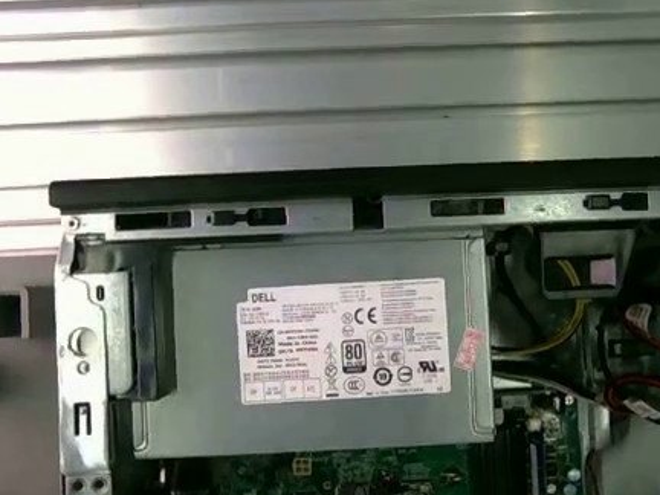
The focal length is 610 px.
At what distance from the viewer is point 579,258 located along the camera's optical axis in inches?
9.08

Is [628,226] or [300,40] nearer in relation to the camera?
[628,226]

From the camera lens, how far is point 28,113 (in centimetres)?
38.6

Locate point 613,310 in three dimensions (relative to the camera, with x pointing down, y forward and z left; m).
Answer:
(0.039, 0.368, -0.173)

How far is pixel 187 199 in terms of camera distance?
0.213 meters

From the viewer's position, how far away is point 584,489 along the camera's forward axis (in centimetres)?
36.0

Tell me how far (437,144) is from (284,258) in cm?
20.0

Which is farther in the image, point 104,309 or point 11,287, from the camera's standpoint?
point 11,287

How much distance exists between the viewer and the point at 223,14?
15.50 inches

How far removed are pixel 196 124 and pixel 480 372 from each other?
250 mm

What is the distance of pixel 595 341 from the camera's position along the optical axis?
371 millimetres

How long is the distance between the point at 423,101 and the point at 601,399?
212mm

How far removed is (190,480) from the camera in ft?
1.015

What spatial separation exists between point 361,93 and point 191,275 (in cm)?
21.3

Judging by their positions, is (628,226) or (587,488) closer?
(628,226)

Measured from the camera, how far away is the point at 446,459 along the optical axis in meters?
0.359

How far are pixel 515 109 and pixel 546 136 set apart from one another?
0.026 meters

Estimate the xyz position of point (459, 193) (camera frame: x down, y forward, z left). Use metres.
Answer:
(-0.019, 0.218, -0.046)

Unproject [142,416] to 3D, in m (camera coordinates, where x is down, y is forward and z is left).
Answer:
(0.062, 0.219, 0.069)

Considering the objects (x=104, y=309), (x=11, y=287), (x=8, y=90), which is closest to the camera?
(x=104, y=309)

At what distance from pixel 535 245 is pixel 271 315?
0.104 meters

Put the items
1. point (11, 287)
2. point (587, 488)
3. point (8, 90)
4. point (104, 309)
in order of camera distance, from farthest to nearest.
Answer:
point (8, 90), point (587, 488), point (11, 287), point (104, 309)

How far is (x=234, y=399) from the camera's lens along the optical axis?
0.724 feet
